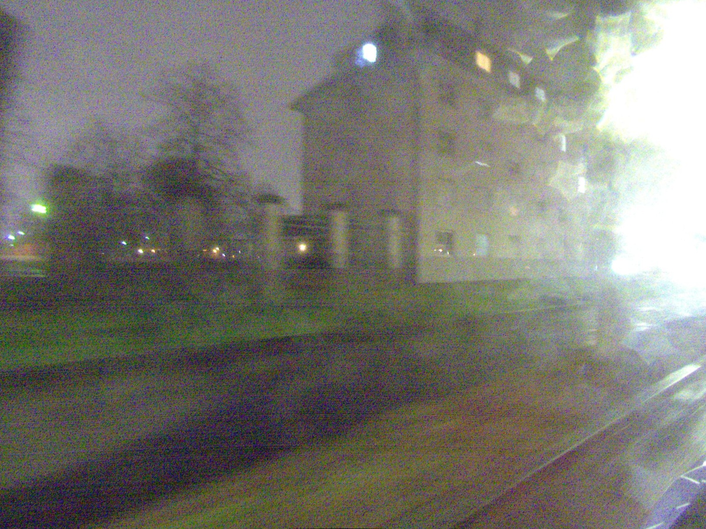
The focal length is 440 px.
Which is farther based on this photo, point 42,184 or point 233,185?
point 233,185

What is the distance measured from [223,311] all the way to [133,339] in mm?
3557

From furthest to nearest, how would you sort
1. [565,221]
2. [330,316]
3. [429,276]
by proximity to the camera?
[565,221]
[429,276]
[330,316]

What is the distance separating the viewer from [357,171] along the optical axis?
86.2 ft

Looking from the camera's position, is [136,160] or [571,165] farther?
[571,165]

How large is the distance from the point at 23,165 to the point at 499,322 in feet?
96.4

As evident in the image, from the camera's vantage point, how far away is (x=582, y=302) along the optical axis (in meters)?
14.1

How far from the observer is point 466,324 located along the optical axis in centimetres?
950

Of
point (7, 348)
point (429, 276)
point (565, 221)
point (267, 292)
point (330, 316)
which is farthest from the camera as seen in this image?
point (565, 221)

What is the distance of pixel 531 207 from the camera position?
100 ft

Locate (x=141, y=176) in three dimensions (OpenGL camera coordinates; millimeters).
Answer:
(-15556, 6252, -31838)

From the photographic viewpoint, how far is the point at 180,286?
568 inches

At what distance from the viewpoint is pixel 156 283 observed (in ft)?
45.5

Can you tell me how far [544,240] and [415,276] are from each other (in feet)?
46.7

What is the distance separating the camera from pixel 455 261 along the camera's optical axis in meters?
24.7

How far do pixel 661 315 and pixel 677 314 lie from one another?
1.07 metres

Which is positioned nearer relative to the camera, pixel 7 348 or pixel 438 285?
pixel 7 348

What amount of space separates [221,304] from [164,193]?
524 cm

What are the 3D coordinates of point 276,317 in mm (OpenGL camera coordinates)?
(-1723, -1133, -9785)

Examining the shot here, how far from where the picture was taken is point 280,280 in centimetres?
1698

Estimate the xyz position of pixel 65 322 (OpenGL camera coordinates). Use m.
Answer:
(-5.31, -1.04, -7.99)

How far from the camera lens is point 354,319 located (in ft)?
30.9

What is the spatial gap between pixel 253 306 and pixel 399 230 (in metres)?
11.6
